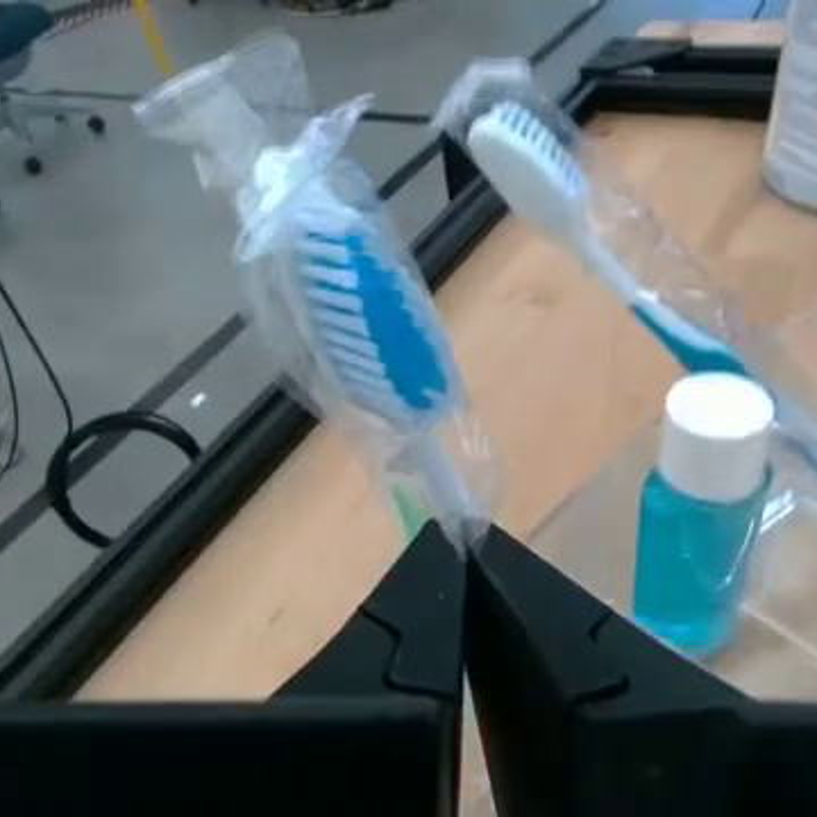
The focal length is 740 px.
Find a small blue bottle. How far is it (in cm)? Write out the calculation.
Location: (706, 486)
Endpoints: (640, 498), (757, 525)
Size in pixels = √((757 − 640)² + (525 − 498)²) = 120 px
True size ≈ 2.8 cm
Depth = focal length × true size / size in pixels = 740 × 2.8 / 120 = 17.3 cm
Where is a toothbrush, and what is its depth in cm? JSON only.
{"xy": [520, 155], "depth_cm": 15.2}
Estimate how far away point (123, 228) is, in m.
2.503
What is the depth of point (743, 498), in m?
0.169
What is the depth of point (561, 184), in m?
0.156
